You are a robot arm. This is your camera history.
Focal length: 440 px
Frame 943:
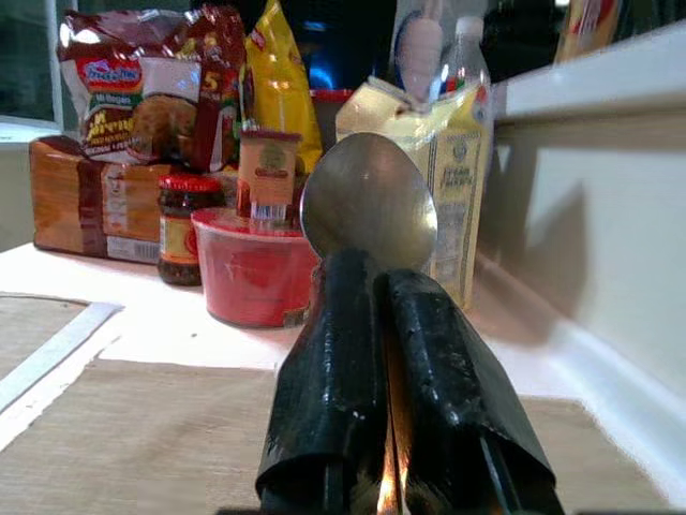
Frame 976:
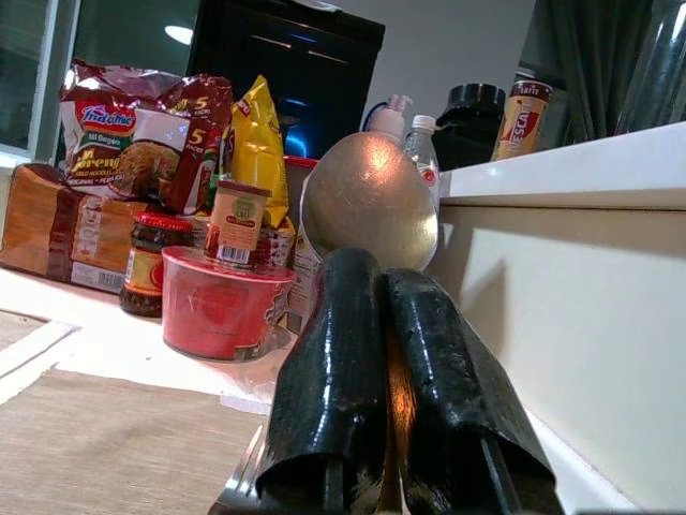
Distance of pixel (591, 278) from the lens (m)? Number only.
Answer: 0.316
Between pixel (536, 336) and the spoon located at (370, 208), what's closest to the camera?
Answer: spoon located at (370, 208)
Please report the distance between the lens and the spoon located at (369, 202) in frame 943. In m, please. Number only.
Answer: 0.128
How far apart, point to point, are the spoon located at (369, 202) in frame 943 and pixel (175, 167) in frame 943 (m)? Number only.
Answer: 0.404
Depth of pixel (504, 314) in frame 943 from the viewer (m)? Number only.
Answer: 0.453
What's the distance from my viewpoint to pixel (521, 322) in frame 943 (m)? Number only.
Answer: 0.431
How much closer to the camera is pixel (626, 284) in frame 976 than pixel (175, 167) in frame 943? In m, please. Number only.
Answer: 0.191
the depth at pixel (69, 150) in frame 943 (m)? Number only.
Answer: 0.484
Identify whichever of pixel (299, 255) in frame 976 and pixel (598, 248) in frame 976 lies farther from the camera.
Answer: pixel (299, 255) in frame 976
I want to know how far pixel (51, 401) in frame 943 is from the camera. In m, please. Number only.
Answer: 0.247
